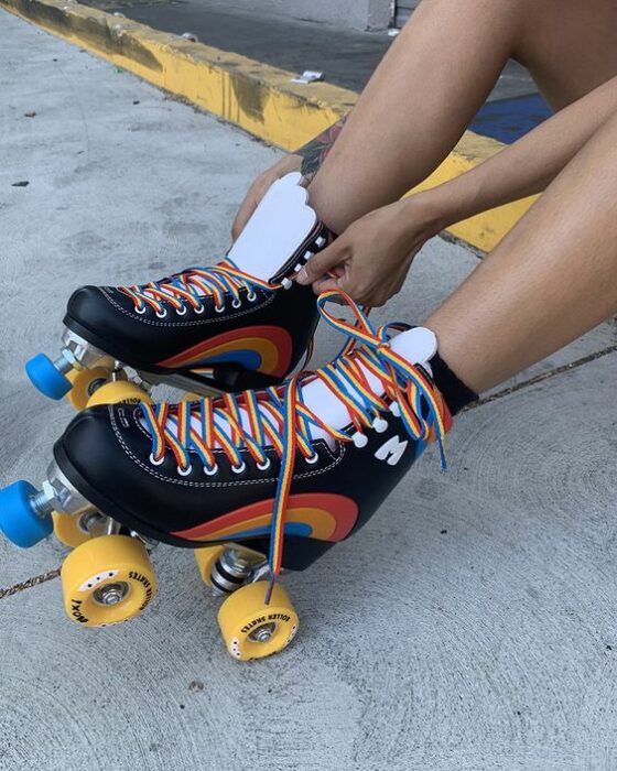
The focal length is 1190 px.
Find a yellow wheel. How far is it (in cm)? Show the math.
Pixel: (107, 581)
Edge pixels: (65, 609), (147, 553)
Apparent size = sqrt((147 - 65)^2 + (609 - 553)^2) = 99 px
Actual size ≈ 6.7 cm
Distance = focal length * actual size / apparent size = 1190 * 6.7 / 99 = 80.5 cm
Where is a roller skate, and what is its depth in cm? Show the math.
Pixel: (196, 317)
Edge pixels: (42, 392), (328, 238)
Apparent size = sqrt((328 - 42)^2 + (392 - 238)^2) = 325 px
Actual size ≈ 27.2 cm
Distance = focal length * actual size / apparent size = 1190 * 27.2 / 325 = 99.6 cm
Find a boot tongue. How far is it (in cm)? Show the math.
Pixel: (328, 400)
Edge pixels: (176, 435), (436, 347)
Apparent size = sqrt((436 - 176)^2 + (435 - 347)^2) = 274 px
Actual size ≈ 19.0 cm
Distance = focal length * actual size / apparent size = 1190 * 19.0 / 274 = 82.5 cm
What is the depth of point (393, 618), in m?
0.896
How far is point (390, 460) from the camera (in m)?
0.831
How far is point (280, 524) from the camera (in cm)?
82.1
